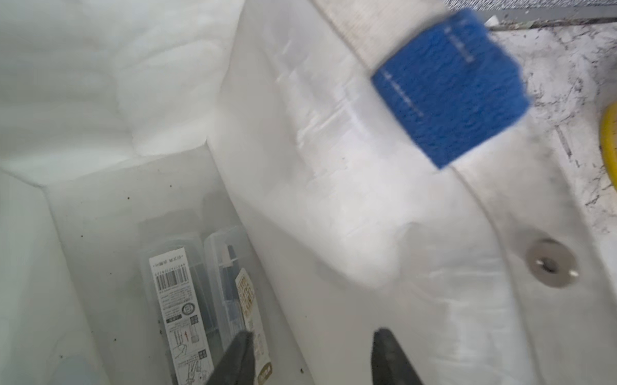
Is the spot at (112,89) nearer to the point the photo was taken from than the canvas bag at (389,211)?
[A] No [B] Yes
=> B
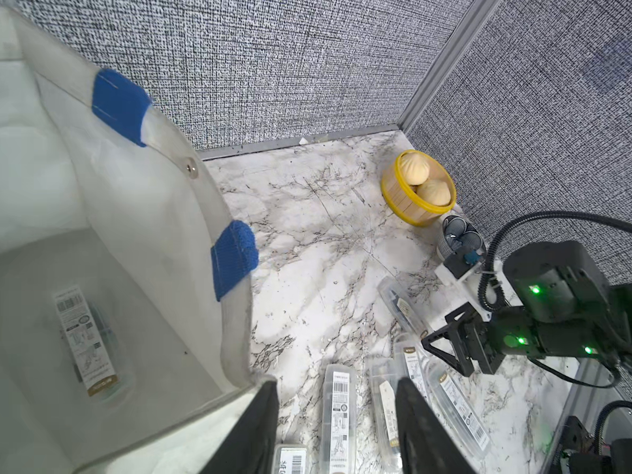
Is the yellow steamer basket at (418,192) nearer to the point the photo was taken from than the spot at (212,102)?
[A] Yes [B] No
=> B
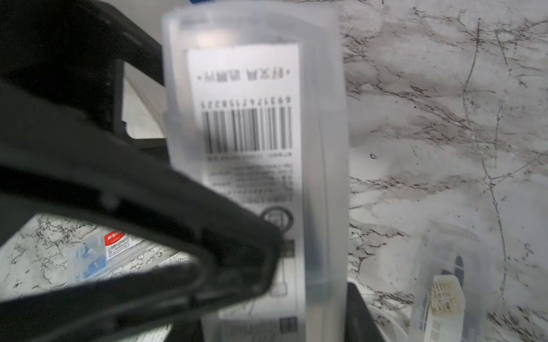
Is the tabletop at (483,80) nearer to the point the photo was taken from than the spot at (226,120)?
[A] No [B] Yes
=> A
